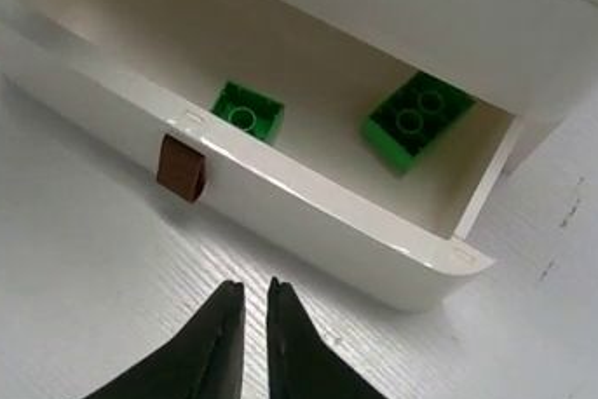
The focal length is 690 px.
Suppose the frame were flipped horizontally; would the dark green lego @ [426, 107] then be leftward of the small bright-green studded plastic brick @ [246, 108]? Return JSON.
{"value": "yes"}
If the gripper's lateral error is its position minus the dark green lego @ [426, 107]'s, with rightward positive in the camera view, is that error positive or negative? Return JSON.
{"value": "negative"}
